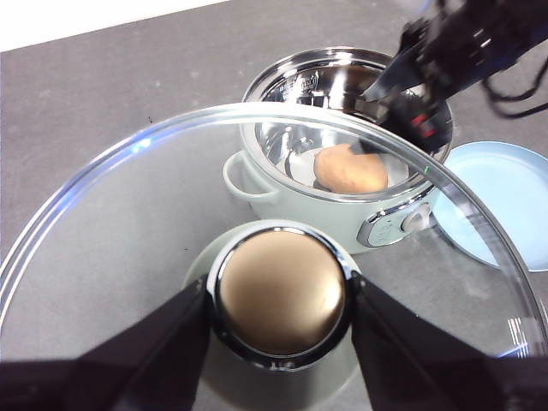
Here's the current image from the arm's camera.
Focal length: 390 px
1. What's the camera's distance to the surface at <258, 191>?
a. 125 mm
b. 760 mm
c. 417 mm
d. 229 mm
c
2. What's the camera depth reading for the surface at <498, 102>?
a. 1670 mm
b. 626 mm
c. 1022 mm
d. 383 mm
b
3. Depth estimate for the surface at <329, 327>, please.
a. 106 mm
b. 50 mm
a
4. Is it the case that the surface at <511, 279> lies farther from the camera than the surface at <497, 176>?
a. No
b. Yes
a
5. How much is the distance from the surface at <407, 100> to the surface at <497, 176>?
a. 255 mm
b. 118 mm
c. 81 mm
d. 173 mm
a
6. Along the viewing direction, how far away is the surface at <274, 206>?
a. 785 mm
b. 225 mm
c. 421 mm
c
